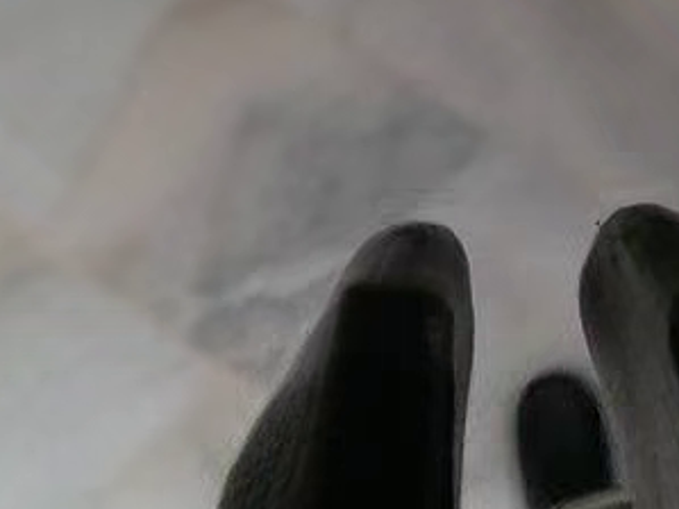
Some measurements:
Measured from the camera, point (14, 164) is 72.0 cm away.
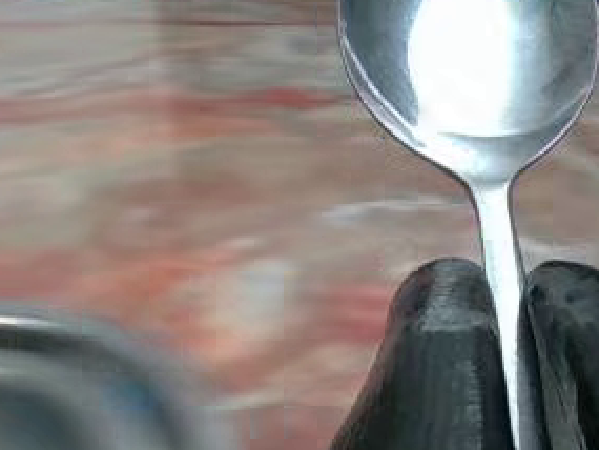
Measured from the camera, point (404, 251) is 35.2 cm away.
